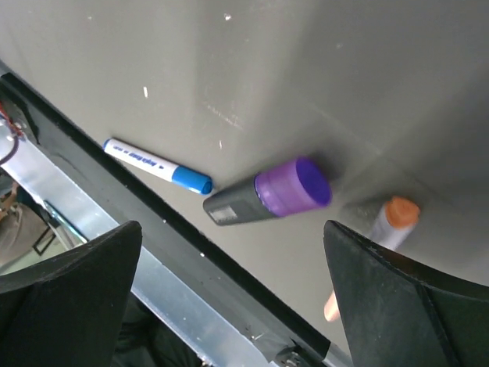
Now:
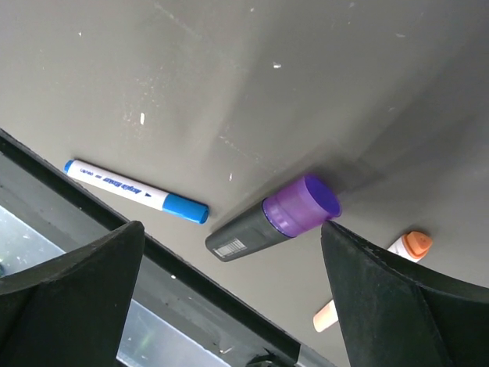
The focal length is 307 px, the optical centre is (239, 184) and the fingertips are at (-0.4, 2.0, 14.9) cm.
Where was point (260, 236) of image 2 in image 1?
[249, 209]
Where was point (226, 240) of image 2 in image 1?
[220, 206]
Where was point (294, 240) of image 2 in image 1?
[285, 219]
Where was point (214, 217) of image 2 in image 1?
[217, 188]
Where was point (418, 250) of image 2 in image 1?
[398, 218]
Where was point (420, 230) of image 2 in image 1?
[403, 195]
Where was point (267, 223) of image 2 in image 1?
[256, 198]
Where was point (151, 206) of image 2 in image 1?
[163, 178]
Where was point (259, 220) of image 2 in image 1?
[250, 194]
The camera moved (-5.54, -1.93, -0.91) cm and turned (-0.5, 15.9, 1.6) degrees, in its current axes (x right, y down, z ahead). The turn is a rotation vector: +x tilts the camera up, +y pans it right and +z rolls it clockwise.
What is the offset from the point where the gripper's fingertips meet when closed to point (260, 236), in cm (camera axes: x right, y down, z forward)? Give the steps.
Same point in image 1: (249, 209)
Lens distortion: small
With the camera's turn undone = (249, 209) rotated by (0.5, -15.9, -1.6) degrees = (163, 208)
Parallax in x = 163 − 260 = -97 px
Pixels from centre = 163 − 239 = -76 px
Depth = (focal length × move right − pixels from centre × move ahead) / parallax = (307 × (-5.54) − (-76) × (-0.91)) / (-97) = (-1700.78 − 69.16) / (-97) = -1769.94 / (-97) = 18.2 cm
Right of the camera = (x − centre x) × depth / focal length = (260 − 239) × 18.2 / 307 = 1.2 cm
Down from the camera = (y − centre y) × depth / focal length = (236 − 184) × 18.2 / 307 = 3.1 cm
From the fingertips = (right, down, depth) − fingertips = (1.2, 3.1, 18.2) − (-0.4, 2.0, 14.9) = (1.6, 1.1, 3.3) cm
Is that point where the fingertips would close? no
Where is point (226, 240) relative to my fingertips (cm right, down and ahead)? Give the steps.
Same point in image 1: (220, 206)
Lens distortion: small
With the camera's turn undone = (220, 206) rotated by (0.5, -15.9, -1.6) degrees = (131, 206)
Parallax in x = 131 − 226 = -95 px
Pixels from centre = 131 − 239 = -108 px
Depth = (focal length × move right − pixels from centre × move ahead) / parallax = (307 × (-5.54) − (-108) × (-0.91)) / (-95) = (-1700.78 − 98.28) / (-95) = -1799.06 / (-95) = 18.9 cm
Right of the camera = (x − centre x) × depth / focal length = (226 − 239) × 18.9 / 307 = -0.8 cm
Down from the camera = (y − centre y) × depth / focal length = (240 − 184) × 18.9 / 307 = 3.4 cm
From the fingertips = (right, down, depth) − fingertips = (-0.8, 3.4, 18.9) − (-0.4, 2.0, 14.9) = (-0.4, 1.4, 4.0) cm
Is that point where the fingertips would close? no
